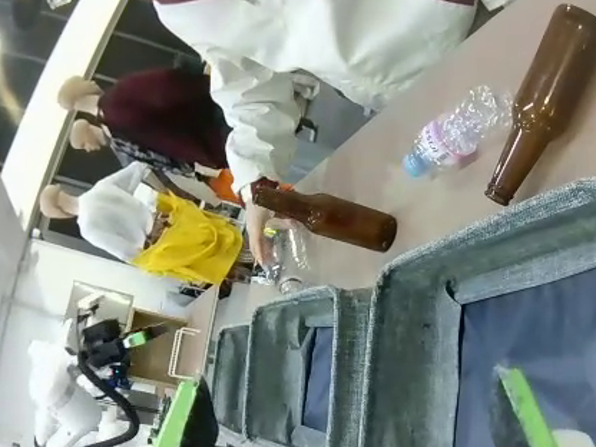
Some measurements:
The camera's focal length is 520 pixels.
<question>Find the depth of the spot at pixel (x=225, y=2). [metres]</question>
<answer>about 0.78 m</answer>
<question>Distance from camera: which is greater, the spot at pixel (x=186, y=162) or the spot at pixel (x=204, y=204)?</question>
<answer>the spot at pixel (x=204, y=204)</answer>
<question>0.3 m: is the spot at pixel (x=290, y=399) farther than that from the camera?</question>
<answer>yes</answer>
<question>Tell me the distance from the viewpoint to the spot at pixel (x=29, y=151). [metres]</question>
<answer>about 5.31 m</answer>
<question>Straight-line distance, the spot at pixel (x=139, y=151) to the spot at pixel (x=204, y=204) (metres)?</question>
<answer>about 0.78 m</answer>
